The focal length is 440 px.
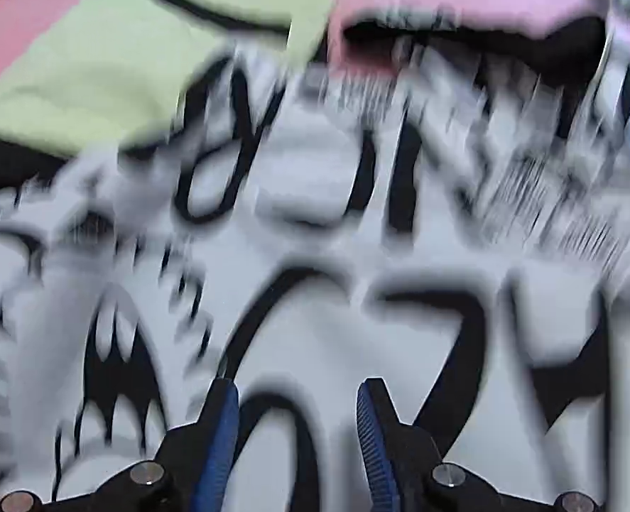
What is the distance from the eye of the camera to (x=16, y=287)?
0.172 metres

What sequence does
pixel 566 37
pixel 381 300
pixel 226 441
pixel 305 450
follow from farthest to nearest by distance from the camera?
1. pixel 566 37
2. pixel 381 300
3. pixel 305 450
4. pixel 226 441

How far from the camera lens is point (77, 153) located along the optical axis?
22.2 cm

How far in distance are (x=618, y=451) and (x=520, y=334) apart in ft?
0.222

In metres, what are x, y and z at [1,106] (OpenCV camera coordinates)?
(-0.222, -0.112, 0.241)

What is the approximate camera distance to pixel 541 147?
0.851 feet

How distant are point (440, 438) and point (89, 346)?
14.0cm

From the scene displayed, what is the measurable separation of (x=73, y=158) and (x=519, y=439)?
26.1 centimetres

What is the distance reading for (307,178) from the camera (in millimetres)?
213

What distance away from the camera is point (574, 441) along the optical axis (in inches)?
5.35

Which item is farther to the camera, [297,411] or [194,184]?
[194,184]

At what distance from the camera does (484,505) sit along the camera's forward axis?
0.217ft

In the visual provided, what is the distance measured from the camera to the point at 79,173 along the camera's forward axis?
0.677 feet

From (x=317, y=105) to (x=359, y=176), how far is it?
0.058 metres

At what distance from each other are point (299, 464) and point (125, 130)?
20.9 cm

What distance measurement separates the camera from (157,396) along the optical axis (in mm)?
148

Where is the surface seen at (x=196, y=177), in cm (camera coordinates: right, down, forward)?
(-5.9, -4.0, 21.0)

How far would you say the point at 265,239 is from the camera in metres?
0.193

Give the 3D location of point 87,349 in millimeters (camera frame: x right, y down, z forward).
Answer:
(-92, 37, 157)

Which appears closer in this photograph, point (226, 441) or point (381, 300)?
point (226, 441)

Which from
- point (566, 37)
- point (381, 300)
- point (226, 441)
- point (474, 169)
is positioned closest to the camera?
point (226, 441)

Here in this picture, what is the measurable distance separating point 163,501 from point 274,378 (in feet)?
0.283
